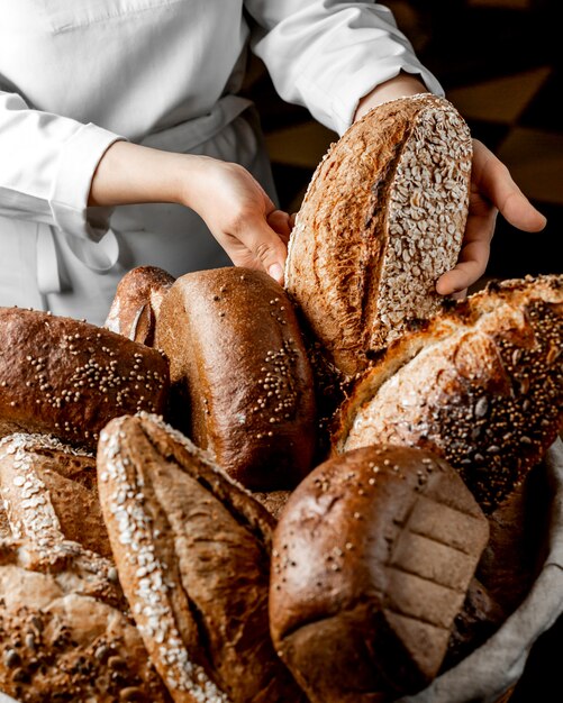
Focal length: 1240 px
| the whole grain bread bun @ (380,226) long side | 10 inches |
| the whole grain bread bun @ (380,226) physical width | 6 inches |
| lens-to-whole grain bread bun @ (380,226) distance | 42 inches |
